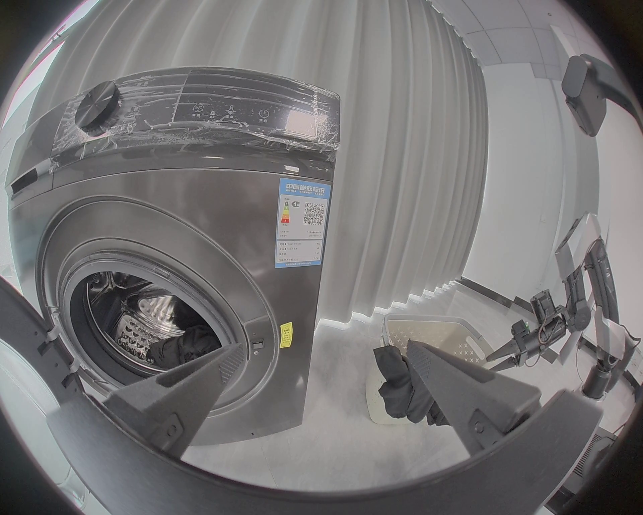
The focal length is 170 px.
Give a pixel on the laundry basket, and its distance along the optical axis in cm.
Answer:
(442,330), 57.2 cm

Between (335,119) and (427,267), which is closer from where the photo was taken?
(335,119)

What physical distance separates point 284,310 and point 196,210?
17.4cm

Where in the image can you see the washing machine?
[201, 201]

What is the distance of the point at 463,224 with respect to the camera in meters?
1.412

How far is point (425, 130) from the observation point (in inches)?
30.48

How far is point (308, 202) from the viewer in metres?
0.205

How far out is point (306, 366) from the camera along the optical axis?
1.029 ft

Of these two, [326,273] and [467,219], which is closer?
[326,273]

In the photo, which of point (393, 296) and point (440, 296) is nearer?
point (393, 296)

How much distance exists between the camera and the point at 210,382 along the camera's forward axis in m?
0.060

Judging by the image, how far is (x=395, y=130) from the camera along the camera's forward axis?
2.281ft

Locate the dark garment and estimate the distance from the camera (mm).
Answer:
[402, 389], 330 mm

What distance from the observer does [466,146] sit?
3.359ft

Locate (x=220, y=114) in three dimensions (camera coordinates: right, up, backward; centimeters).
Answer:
(-9.8, 14.0, -12.5)

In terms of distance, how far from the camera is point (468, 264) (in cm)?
173.5

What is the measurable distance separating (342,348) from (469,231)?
1.876 meters

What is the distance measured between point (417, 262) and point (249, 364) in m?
1.193

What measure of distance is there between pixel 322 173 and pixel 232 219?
4.67 inches

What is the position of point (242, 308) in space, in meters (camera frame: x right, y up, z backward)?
(-0.109, -0.071, -0.224)
